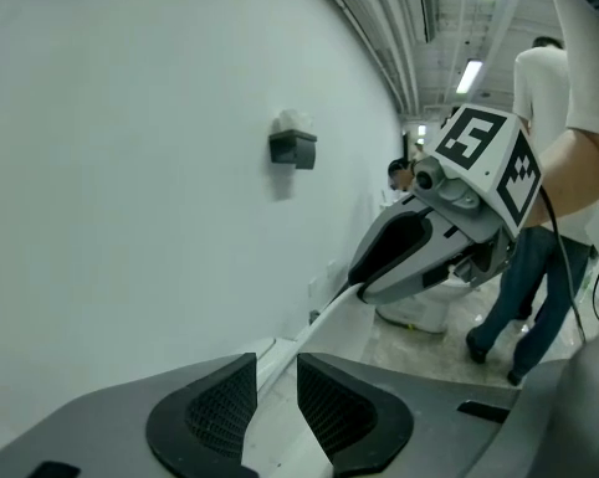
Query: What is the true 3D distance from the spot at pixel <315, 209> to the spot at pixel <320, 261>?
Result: ~30.6 centimetres
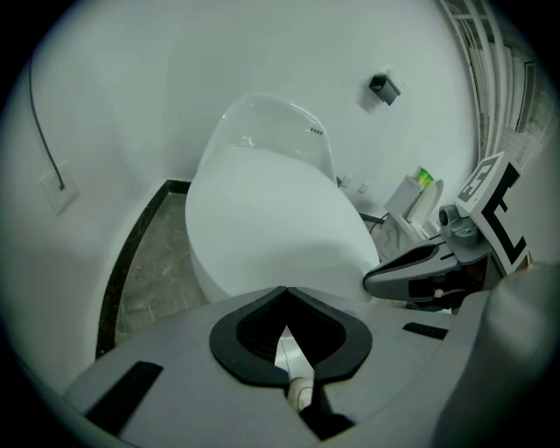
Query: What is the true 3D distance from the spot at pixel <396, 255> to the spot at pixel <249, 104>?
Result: ~48.5 centimetres
